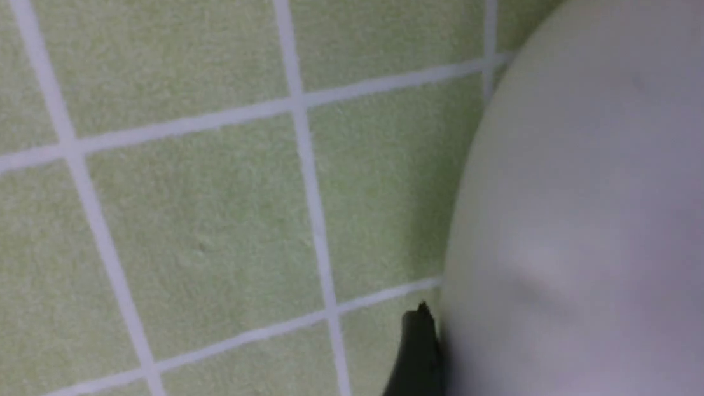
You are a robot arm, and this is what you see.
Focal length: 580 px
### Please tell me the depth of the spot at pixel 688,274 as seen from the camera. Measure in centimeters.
9 centimeters

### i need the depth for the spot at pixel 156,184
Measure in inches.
4 inches

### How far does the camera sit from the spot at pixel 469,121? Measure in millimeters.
125 millimeters

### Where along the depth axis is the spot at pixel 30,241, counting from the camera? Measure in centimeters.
10 centimeters

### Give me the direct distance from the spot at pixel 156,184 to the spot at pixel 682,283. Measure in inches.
4 inches

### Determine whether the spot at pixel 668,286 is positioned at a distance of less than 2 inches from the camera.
No

